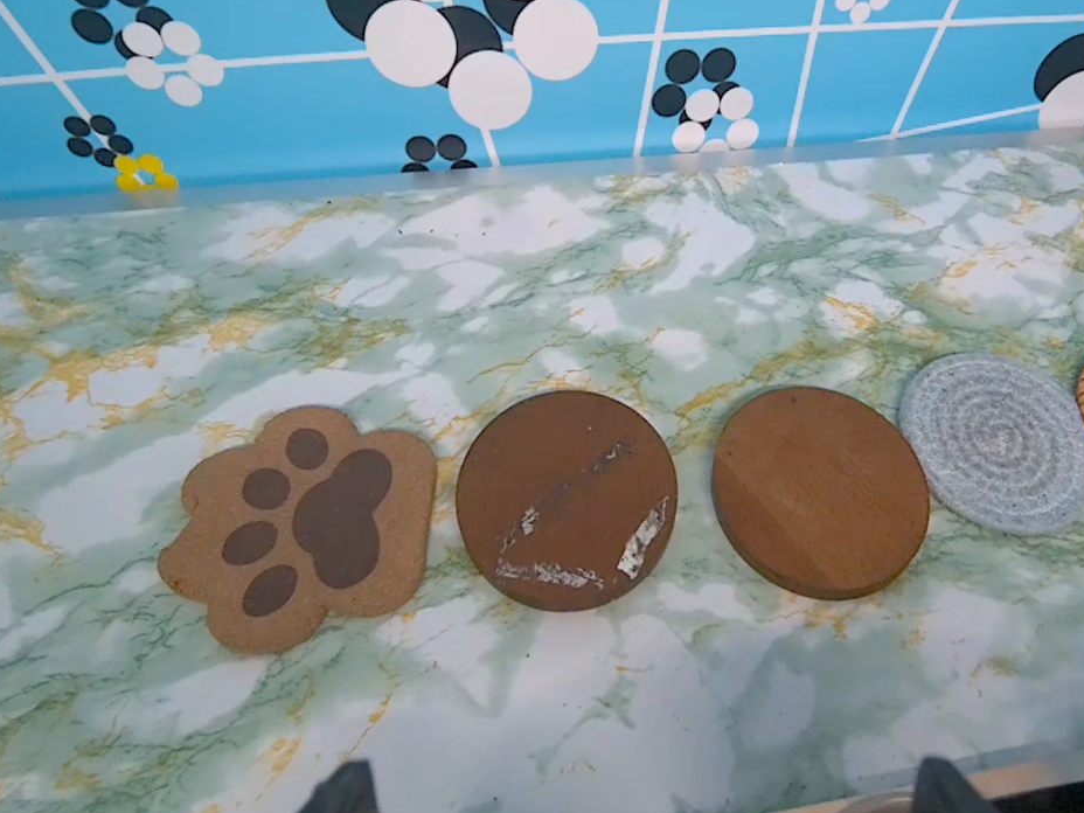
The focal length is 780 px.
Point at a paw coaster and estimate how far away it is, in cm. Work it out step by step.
Location: (299, 542)
Endpoints: (182, 497), (422, 574)
Apparent size = √((422 − 182)² + (574 − 497)²) = 252 px
Real size ≈ 12.6 cm
Distance from the camera = focal length × real size / apparent size = 780 × 12.6 / 252 = 39.0 cm
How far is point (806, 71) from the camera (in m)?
0.565
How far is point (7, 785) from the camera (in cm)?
31.1
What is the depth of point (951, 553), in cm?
39.0
